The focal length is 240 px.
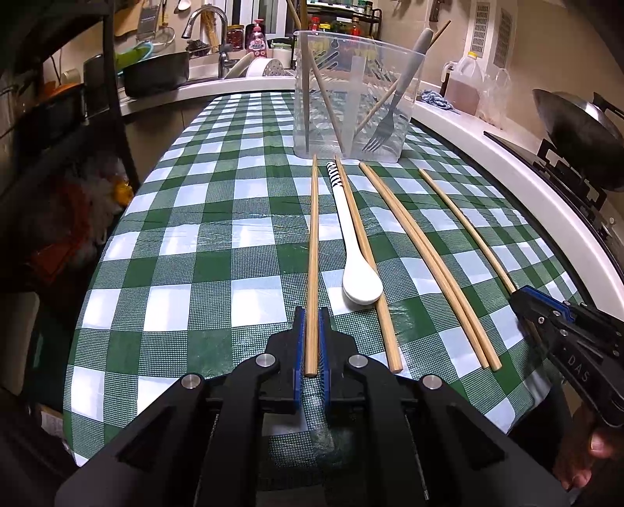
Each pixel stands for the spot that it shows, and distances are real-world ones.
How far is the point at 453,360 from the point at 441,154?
0.359 meters

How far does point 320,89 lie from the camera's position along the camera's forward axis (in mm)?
211

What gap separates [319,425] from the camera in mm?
89

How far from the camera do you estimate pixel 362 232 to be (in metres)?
0.176

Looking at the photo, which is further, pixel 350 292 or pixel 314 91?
pixel 314 91

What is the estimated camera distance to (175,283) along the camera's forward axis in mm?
135

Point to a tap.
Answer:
[224, 34]

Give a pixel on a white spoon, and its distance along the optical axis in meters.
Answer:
(360, 289), 0.130 meters

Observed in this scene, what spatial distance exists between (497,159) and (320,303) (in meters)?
0.350

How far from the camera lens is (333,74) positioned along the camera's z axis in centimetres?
19.9

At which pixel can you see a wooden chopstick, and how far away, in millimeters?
(312, 234), 173 millimeters

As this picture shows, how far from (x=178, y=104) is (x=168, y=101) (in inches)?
1.32

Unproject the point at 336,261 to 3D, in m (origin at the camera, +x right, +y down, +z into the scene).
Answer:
(0.016, 0.005, 0.160)

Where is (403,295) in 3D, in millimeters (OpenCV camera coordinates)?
(58, 26, 143)

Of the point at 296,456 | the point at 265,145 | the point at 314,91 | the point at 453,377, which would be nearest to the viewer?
the point at 296,456

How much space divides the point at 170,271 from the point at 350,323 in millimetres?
121

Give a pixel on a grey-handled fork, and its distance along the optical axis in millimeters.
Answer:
(385, 127), 254 millimeters

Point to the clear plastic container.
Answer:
(354, 93)

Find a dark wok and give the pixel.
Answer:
(577, 116)

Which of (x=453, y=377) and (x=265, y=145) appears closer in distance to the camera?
(x=453, y=377)

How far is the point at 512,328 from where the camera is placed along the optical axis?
0.128 metres

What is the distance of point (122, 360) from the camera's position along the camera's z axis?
94 mm

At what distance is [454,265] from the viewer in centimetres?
16.7
